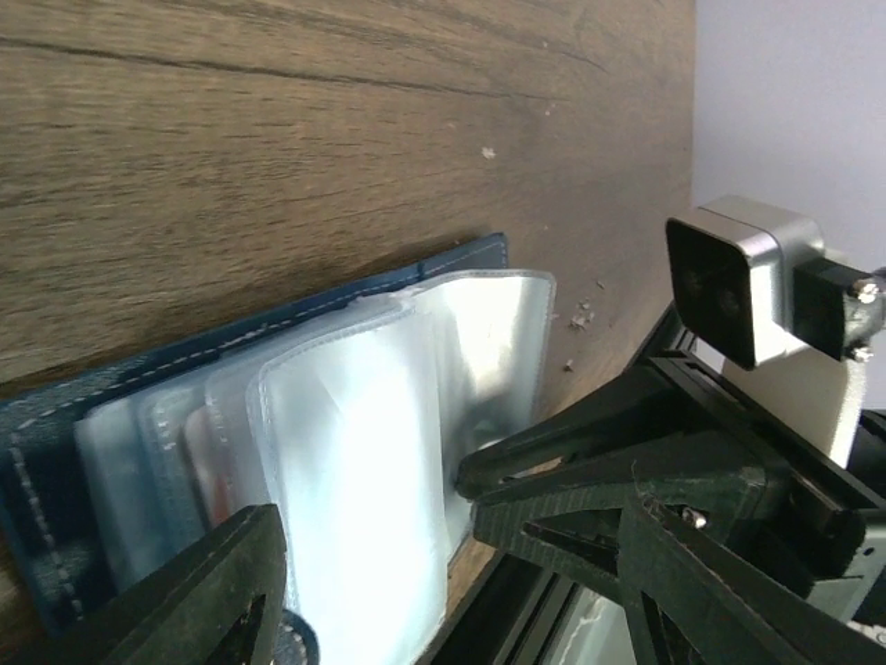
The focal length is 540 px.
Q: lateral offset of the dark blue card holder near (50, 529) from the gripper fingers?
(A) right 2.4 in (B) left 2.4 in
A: B
